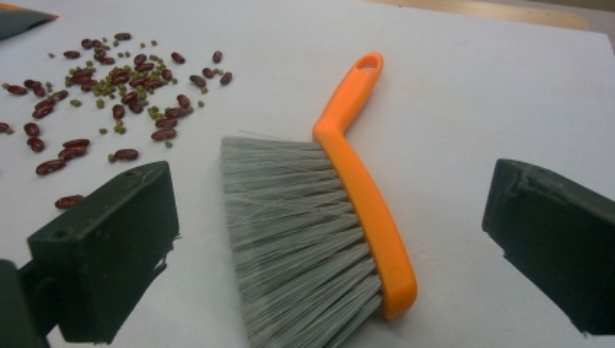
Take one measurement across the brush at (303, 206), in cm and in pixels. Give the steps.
Real size ≈ 8.2 cm
Endpoints: (226, 218), (380, 195)
Size in pixels = sqrt((380 - 226)^2 + (218 - 195)^2) = 156 px
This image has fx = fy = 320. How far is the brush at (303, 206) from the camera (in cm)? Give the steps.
Depth = focal length * real size / size in pixels = 320 * 8.2 / 156 = 16.8 cm
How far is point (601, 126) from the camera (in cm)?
21.5
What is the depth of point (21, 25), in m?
0.33
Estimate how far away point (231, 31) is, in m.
0.33
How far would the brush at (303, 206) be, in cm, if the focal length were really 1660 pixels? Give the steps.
Depth = focal length * real size / size in pixels = 1660 * 8.2 / 156 = 87.3 cm
